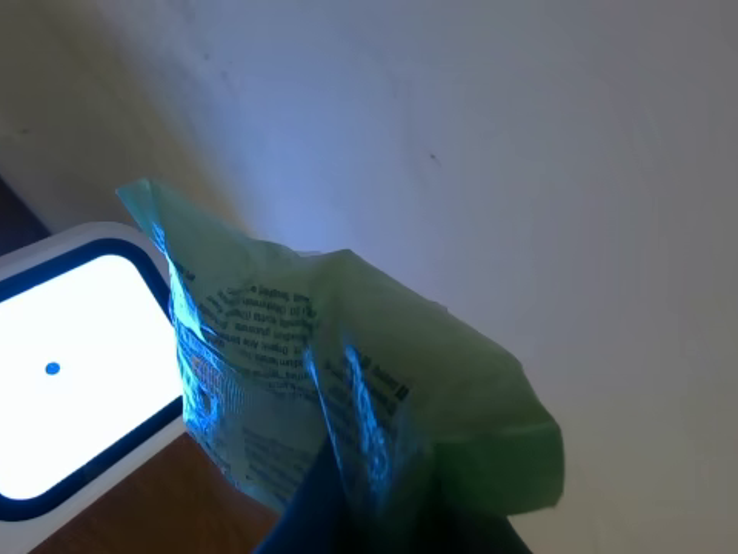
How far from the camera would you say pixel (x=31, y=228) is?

Its depth is about 26.0 centimetres.

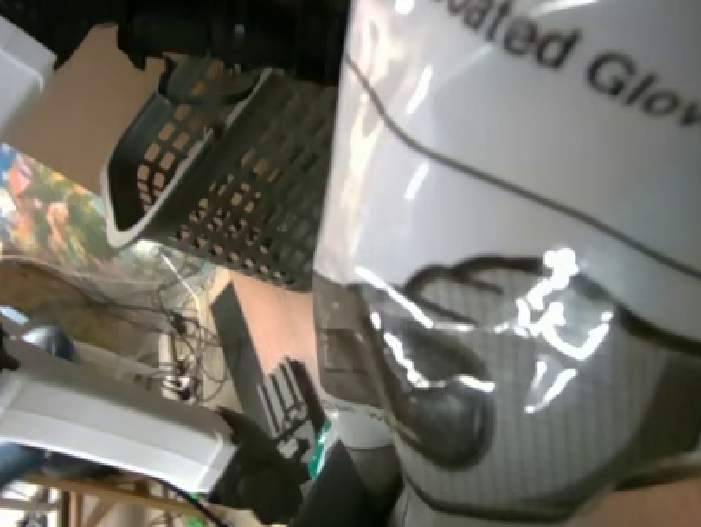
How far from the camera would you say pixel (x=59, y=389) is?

Its depth is about 41.8 centimetres.

